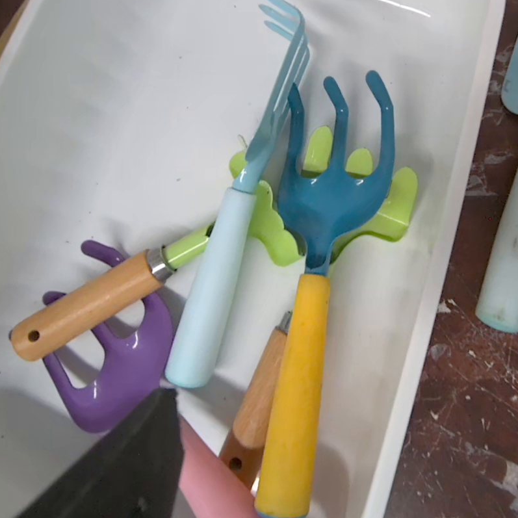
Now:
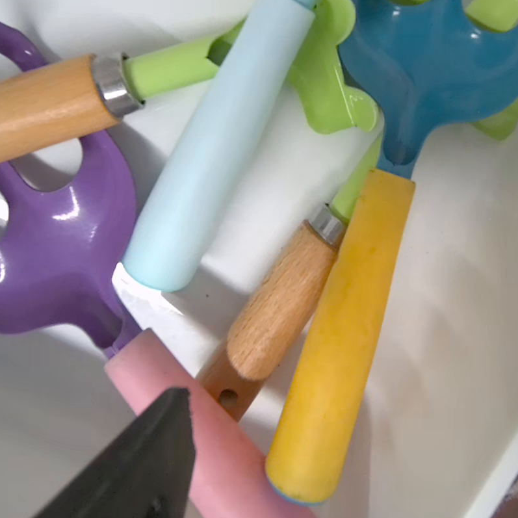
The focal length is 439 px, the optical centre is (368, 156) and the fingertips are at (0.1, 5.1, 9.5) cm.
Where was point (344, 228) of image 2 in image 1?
[290, 317]
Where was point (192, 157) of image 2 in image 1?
[199, 296]
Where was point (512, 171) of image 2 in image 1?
[413, 261]
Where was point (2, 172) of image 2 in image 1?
[100, 330]
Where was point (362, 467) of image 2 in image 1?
[340, 515]
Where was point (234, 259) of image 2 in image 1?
[238, 367]
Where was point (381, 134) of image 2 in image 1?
[306, 254]
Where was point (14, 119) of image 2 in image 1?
[108, 292]
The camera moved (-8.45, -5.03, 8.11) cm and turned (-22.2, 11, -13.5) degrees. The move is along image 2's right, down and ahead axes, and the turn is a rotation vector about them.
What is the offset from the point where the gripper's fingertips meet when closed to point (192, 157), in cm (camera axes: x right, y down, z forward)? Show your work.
In image 1: (199, 296)
Lens distortion: small
Without the rotation = (199, 296) rotated by (22.2, -11, 13.5) degrees = (90, 71)
Parallax in x = 90 - 192 = -102 px
Pixels from centre = 90 - 368 = -278 px
Depth = (focal length * move right - pixels from centre * move ahead) / parallax = (439 * (-8.45) - (-278) * 8.11) / (-102) = (-3709.55 - (-2254.58)) / (-102) = -1454.97 / (-102) = 14.3 cm
Right of the camera = (x - centre x) * depth / focal length = (192 - 368) * 14.3 / 439 = -5.7 cm
Down from the camera = (y - centre y) * depth / focal length = (157 - 156) * 14.3 / 439 = 0.0 cm
From the fingertips = (right, down, depth) - fingertips = (-5.7, 0.0, 14.3) - (0.1, 5.1, 9.5) = (-5.8, -5.1, 4.8) cm
Between the fingers? no
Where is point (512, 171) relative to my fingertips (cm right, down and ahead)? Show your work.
In image 1: (413, 261)
Lens distortion: small
Without the rotation = (413, 261) rotated by (22.2, -11, 13.5) degrees = (323, 87)
Parallax in x = 323 - 512 = -189 px
Pixels from centre = 323 - 368 = -45 px
Depth = (focal length * move right - pixels from centre * move ahead) / parallax = (439 * (-8.45) - (-45) * 8.11) / (-189) = (-3709.55 - (-364.95)) / (-189) = -3344.6 / (-189) = 17.7 cm
Right of the camera = (x - centre x) * depth / focal length = (512 - 368) * 17.7 / 439 = 5.8 cm
Down from the camera = (y - centre y) * depth / focal length = (171 - 156) * 17.7 / 439 = 0.6 cm
From the fingertips = (right, down, depth) - fingertips = (5.8, 0.6, 17.7) - (0.1, 5.1, 9.5) = (5.7, -4.5, 8.2) cm
Between the fingers? no
